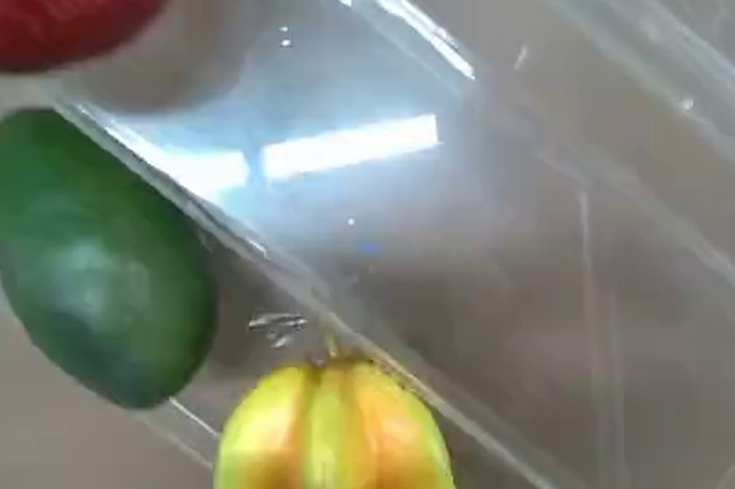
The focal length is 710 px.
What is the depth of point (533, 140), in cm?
26.7
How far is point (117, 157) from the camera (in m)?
0.20
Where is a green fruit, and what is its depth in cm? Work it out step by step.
Pixel: (106, 279)
Opposite edges: (28, 333), (148, 184)
Span in pixels = √((148 - 28)² + (333 - 184)²) = 191 px
Actual span ≈ 5.4 cm
Distance from the camera = focal length × actual span / span in pixels = 710 × 5.4 / 191 = 20.1 cm
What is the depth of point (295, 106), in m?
0.27
